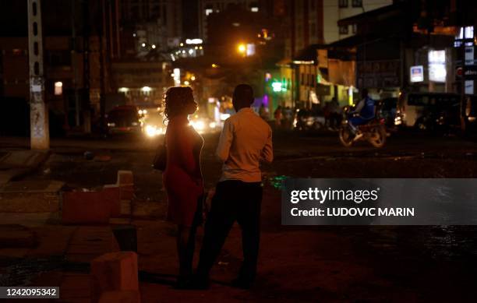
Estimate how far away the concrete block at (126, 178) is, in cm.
1343.0
